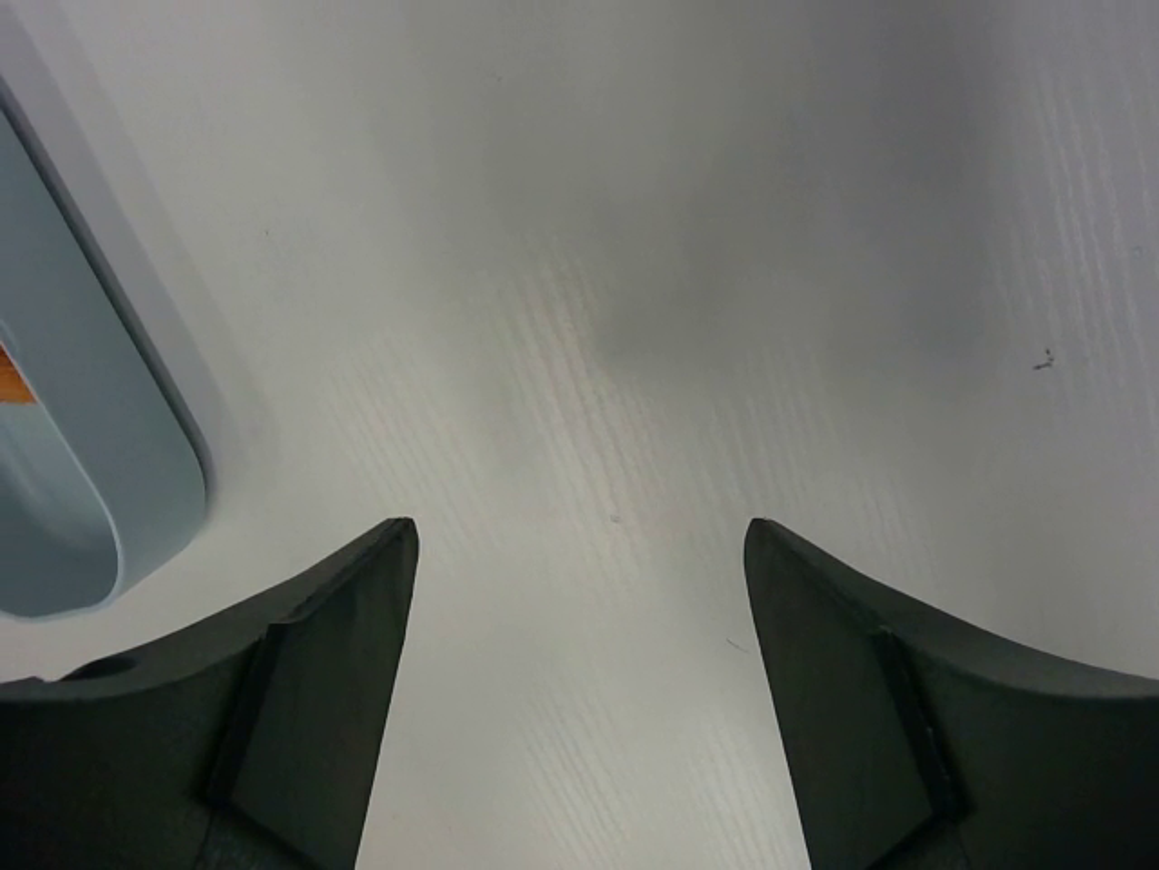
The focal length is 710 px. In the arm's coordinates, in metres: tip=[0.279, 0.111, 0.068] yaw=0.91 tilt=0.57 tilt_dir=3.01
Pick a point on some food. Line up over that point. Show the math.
Food: pixel (13, 390)
Where the gripper would land: (642, 439)
Error right in the picture ≈ -0.196 m
Error up in the picture ≈ 0.006 m
Picture right, in the arm's axes = (cos(yaw), sin(yaw)) = (cos(0.91), sin(0.91)) = (0.614, 0.790)
Picture up, in the arm's axes = (-sin(yaw), cos(yaw)) = (-0.790, 0.614)
Move = error right × picture right + error up × picture up = -0.196 × (0.614, 0.790) + 0.006 × (-0.790, 0.614) = (-0.125, -0.151) m
Goal = tip + move = (0.279, 0.111) + (-0.125, -0.151) = (0.154, -0.040) m
Length of the move = √((-0.125)² + (-0.151)²) = 0.196 m
Lined up to begin with (within 0.02 m)? 0.196 ≥ 0.02, so no
